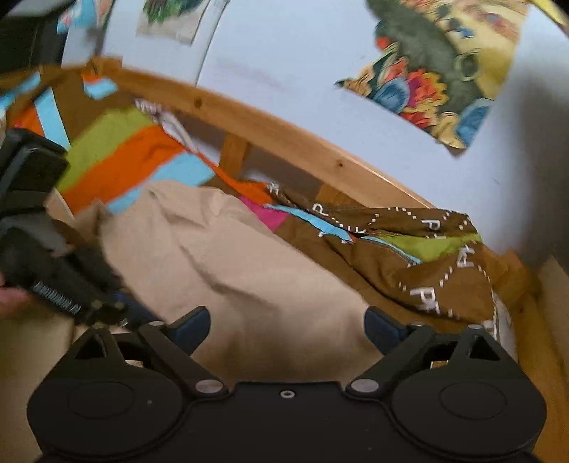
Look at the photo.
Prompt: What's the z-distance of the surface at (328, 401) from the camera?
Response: I'd estimate 5cm.

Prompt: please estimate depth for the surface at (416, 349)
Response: Roughly 7cm from the viewpoint.

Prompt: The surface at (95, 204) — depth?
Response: 30cm.

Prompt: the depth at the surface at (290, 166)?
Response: Looks like 42cm.

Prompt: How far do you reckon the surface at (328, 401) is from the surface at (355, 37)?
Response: My estimate is 48cm.

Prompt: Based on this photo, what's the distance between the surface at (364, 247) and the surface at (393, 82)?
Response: Estimated: 27cm.

